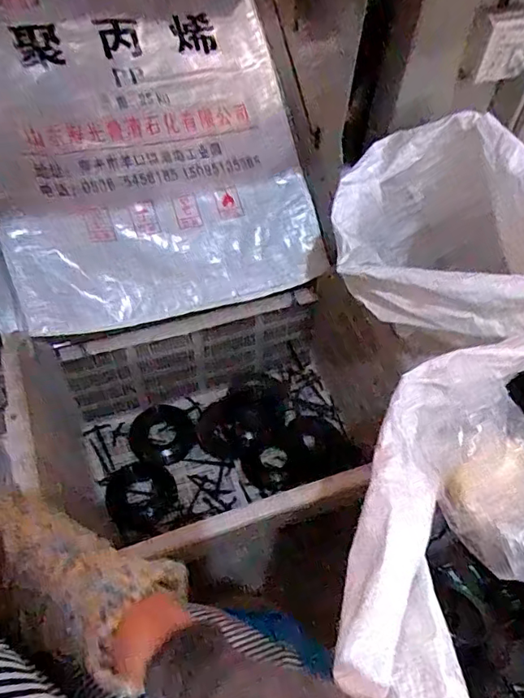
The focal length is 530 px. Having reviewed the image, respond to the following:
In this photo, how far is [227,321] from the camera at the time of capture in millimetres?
990

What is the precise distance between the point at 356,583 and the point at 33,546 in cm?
25.7

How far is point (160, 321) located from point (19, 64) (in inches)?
18.44

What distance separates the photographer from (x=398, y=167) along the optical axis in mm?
811

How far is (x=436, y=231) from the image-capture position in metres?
0.996

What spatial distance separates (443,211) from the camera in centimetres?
94.7

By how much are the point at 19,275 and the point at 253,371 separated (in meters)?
0.466

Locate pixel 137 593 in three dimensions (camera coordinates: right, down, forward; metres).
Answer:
(-0.084, 0.165, 0.346)

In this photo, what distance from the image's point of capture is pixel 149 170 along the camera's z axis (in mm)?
949

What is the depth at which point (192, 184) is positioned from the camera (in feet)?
3.181

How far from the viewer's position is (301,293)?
100.9cm

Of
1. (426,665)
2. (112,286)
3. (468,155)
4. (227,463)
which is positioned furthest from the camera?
(227,463)

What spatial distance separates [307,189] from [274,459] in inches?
20.10

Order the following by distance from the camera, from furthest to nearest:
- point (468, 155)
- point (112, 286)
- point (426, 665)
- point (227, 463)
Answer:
point (227, 463) > point (112, 286) > point (468, 155) > point (426, 665)

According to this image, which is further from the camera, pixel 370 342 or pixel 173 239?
pixel 370 342

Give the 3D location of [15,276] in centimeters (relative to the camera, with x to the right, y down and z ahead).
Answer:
(-39.4, -11.4, 86.8)

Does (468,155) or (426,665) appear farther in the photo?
(468,155)

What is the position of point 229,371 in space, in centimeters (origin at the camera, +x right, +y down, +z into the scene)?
(-6.6, 4.8, 108.3)

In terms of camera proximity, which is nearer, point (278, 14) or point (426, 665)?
point (426, 665)

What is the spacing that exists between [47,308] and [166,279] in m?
0.202

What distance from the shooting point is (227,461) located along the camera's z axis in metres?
1.031

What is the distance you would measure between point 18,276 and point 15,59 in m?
0.352

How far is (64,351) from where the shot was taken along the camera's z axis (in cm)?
90.7
